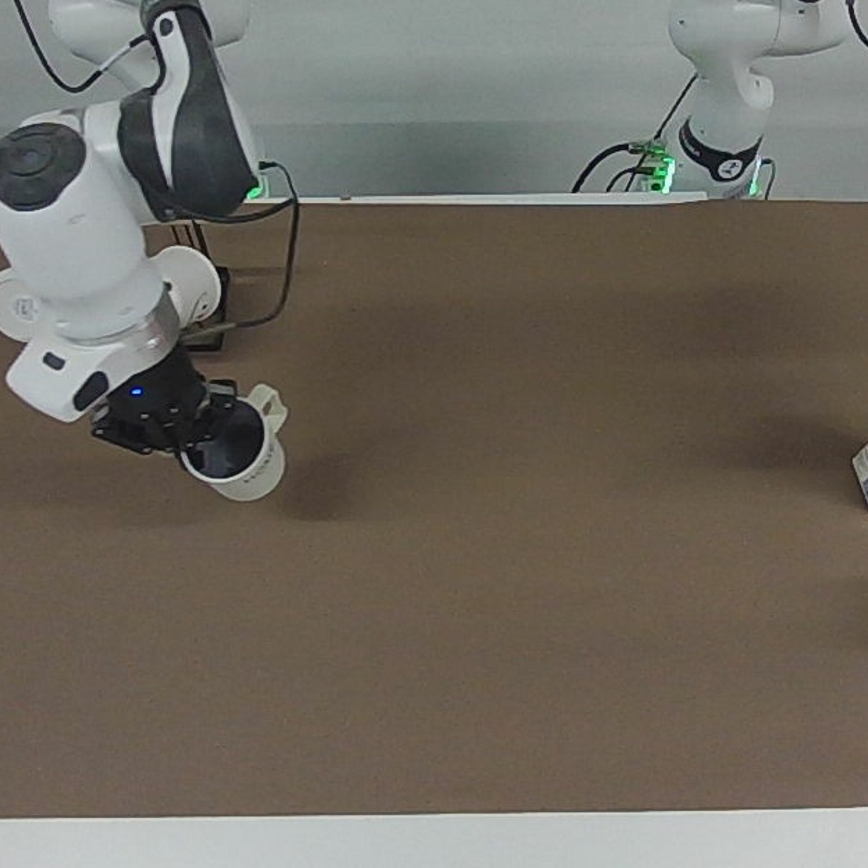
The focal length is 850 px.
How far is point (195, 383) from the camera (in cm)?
73.4
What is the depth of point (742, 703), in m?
0.842
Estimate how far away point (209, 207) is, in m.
0.649
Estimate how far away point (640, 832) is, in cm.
77.4
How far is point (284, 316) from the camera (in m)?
1.117
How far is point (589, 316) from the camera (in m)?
1.131
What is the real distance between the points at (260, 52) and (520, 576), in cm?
128.2
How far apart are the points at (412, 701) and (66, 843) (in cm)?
32.9
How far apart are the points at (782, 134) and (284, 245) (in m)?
1.311
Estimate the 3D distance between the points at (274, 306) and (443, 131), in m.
0.941
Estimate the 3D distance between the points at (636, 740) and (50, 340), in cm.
63.5
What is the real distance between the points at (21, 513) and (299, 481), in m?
0.306
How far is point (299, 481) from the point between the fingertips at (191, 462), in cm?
17.3
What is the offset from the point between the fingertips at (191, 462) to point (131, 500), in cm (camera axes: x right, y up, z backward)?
-11.1, -5.8, -13.8
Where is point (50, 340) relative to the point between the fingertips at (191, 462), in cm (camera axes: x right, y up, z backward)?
-4.5, 11.2, 18.8
